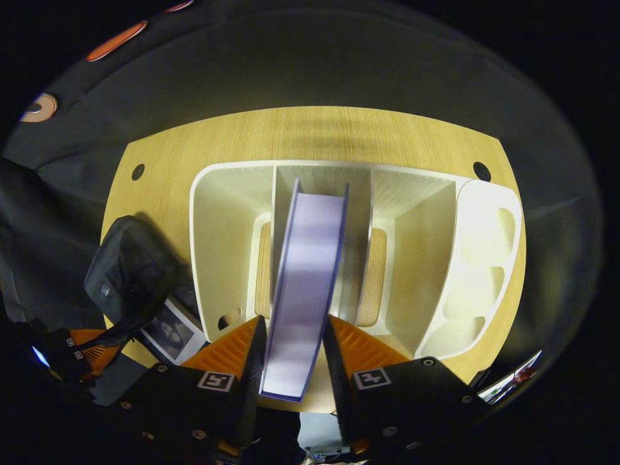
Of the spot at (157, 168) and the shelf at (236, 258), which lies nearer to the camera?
shelf at (236, 258)
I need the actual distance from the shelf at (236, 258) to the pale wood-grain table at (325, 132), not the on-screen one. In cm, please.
32.8
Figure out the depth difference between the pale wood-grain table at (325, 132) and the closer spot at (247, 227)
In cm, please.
6.3
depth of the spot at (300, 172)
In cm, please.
18.2
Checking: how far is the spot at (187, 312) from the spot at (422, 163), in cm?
56.5
